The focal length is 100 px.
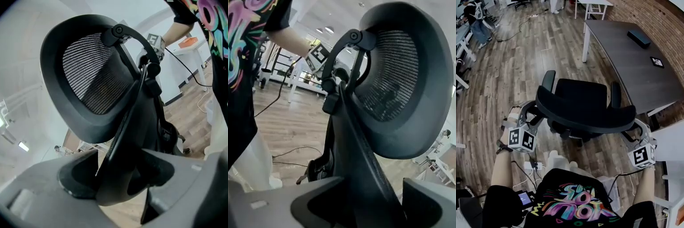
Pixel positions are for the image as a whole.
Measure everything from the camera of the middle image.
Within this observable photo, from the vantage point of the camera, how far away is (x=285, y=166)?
897 mm

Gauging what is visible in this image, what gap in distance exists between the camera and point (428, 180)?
519 mm

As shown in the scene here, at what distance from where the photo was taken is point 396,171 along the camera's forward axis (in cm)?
152.5

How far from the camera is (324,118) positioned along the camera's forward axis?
2003 mm

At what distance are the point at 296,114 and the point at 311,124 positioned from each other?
31.3 centimetres

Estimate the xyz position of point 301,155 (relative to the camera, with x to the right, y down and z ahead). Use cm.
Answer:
(-48.5, 45.5, 108.6)

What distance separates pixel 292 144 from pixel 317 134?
1.421ft

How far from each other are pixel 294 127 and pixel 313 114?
22.25 inches

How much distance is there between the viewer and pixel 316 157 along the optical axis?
115.1 cm

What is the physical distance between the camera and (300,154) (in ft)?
3.632

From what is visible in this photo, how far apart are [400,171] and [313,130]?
1882mm

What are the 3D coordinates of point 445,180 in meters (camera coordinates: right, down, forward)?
(1.825, 1.201, 0.883)

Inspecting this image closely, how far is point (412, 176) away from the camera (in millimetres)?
1521

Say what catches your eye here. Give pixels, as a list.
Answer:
- mesh (403, 79)

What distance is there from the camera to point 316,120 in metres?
1.825
